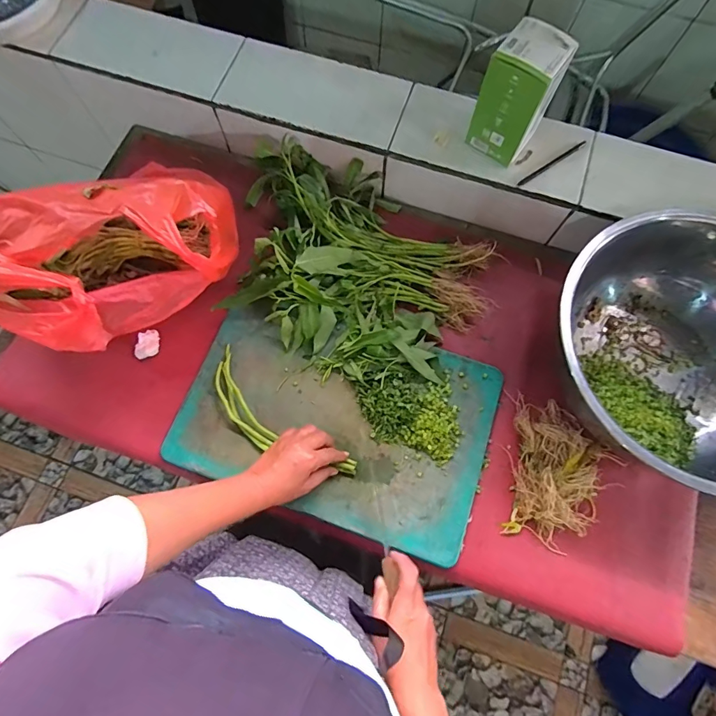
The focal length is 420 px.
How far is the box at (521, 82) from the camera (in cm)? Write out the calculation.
Endpoints: (550, 24), (482, 153)
True span ≈ 20.5 cm
Span in pixels = √((550 - 482)² + (153 - 24)²) = 146 px
Distance = focal length · true span / span in pixels = 420 · 20.5 / 146 = 59.0 cm
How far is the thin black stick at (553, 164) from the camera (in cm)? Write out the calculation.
Endpoints: (516, 186), (586, 141)
True span ≈ 12.8 cm
Span in pixels = √((586 - 516)² + (186 - 141)²) = 83 px
Distance = focal length · true span / span in pixels = 420 · 12.8 / 83 = 64.8 cm
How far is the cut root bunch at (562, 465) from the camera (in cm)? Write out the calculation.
Endpoints: (555, 401), (555, 553)
True span ≈ 21.6 cm
Span in pixels = 553 - 401 = 152 px
Distance = focal length · true span / span in pixels = 420 · 21.6 / 152 = 59.7 cm
